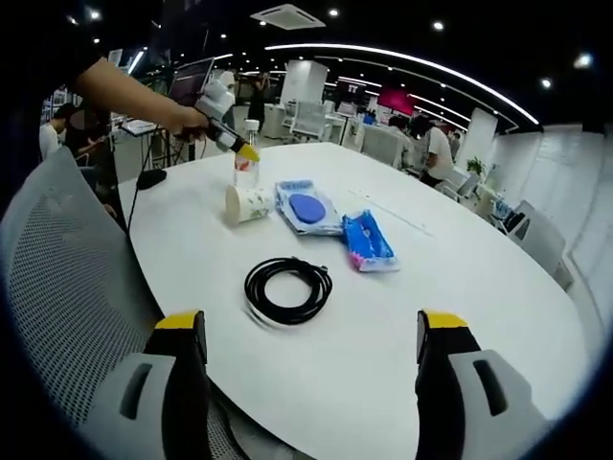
Is a rightward move in the image the correct choice for getting from the black mouse to the bottle located at (245, 168)? yes
Suppose the camera faces due south. Is the black mouse on the east or west side of the bottle located at (245, 168)? east
